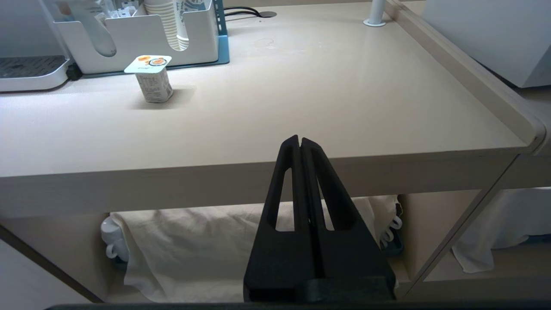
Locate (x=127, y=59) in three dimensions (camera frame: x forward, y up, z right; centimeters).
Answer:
(55.4, 19.8, -29.5)

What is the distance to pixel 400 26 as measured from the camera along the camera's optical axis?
0.707m

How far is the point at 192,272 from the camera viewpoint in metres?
0.747

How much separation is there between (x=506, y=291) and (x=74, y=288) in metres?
1.135

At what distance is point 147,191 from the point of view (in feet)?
1.329

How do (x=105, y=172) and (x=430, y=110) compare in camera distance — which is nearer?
(x=105, y=172)

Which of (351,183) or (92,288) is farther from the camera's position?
(92,288)

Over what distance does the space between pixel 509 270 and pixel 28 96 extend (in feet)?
3.934

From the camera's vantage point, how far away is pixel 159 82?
462 mm

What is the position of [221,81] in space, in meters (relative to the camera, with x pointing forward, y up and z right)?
(0.532, 0.147, -0.104)

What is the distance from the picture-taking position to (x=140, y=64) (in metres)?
0.461

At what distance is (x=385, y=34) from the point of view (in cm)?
67.3

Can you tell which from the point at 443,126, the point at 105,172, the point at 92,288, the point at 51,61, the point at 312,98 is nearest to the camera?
the point at 105,172

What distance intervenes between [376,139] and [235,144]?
7.90 inches

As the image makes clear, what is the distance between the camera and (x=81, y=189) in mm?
395

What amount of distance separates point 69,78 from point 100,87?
0.079 m

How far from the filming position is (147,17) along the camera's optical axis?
50.6 cm

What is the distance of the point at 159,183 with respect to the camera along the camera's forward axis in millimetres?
393

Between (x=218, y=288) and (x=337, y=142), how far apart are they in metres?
0.553

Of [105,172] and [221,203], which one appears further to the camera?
[221,203]

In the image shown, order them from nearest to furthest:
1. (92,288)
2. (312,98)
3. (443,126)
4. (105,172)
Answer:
(105,172) < (443,126) < (312,98) < (92,288)

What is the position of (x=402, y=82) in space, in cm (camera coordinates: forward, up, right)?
(51.2, 14.1, 23.3)

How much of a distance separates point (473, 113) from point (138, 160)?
50.8cm
